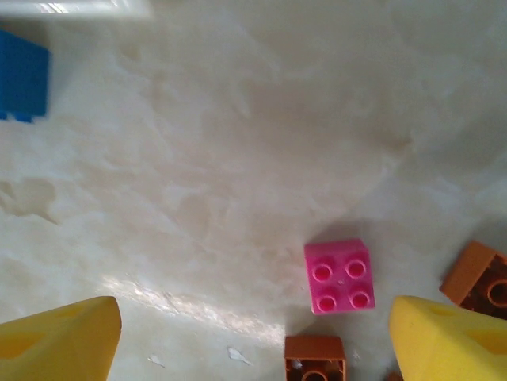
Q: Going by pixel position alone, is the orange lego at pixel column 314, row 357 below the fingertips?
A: Yes.
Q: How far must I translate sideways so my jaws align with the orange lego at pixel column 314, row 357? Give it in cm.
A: 3.0cm to the right, more or less.
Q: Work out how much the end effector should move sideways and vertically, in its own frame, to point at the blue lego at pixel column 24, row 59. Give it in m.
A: Aligning the claw with the blue lego at pixel column 24, row 59 in gripper coordinates takes 0.121m to the left and 0.065m up.
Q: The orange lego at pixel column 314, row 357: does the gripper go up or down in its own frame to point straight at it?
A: In the end effector's frame, pointing straight at the orange lego at pixel column 314, row 357 requires the gripper to move down.
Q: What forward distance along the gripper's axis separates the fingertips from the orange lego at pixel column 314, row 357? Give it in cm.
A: Roughly 3.6cm.
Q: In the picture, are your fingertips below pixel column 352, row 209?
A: Yes.
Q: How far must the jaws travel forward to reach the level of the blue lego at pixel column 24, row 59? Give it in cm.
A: That'd be 10.9cm.
